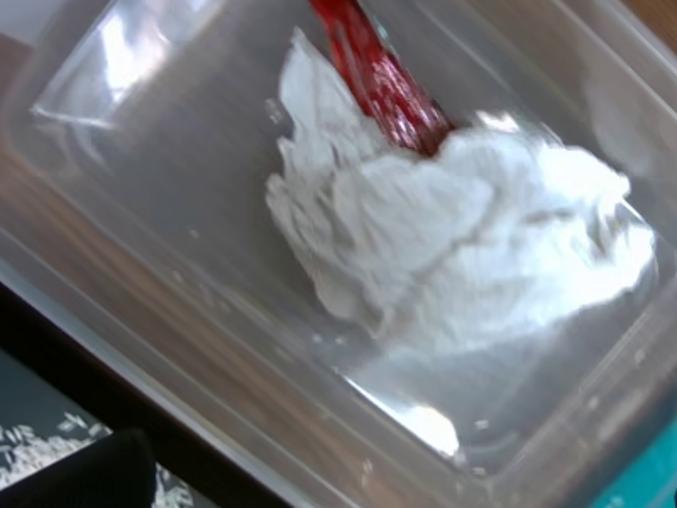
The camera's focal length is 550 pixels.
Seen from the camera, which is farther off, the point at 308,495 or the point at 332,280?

The point at 308,495.

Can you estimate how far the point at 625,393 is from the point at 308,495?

175 millimetres.

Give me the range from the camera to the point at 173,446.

292 millimetres.

